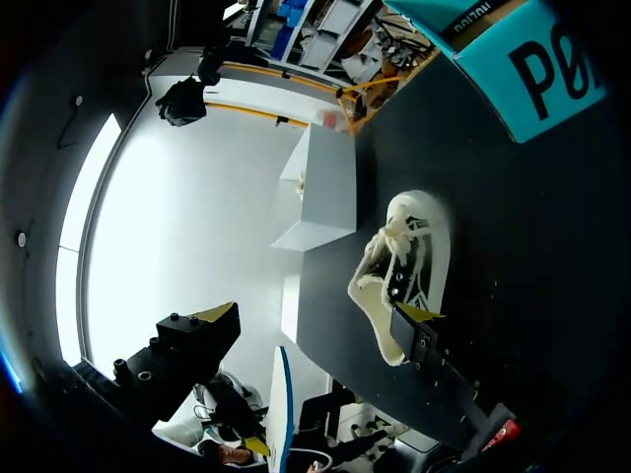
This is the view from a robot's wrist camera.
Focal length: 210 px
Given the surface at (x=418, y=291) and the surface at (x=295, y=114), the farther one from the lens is the surface at (x=295, y=114).
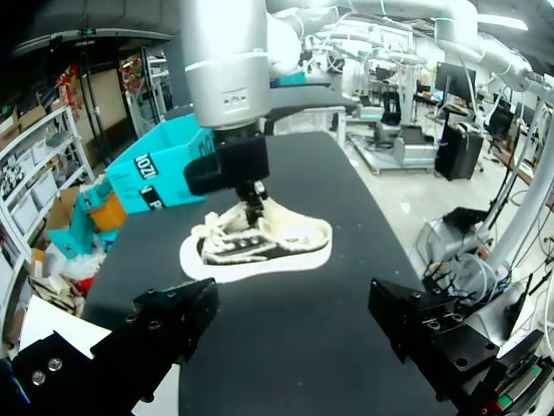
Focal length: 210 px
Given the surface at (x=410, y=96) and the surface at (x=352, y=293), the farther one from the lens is the surface at (x=410, y=96).
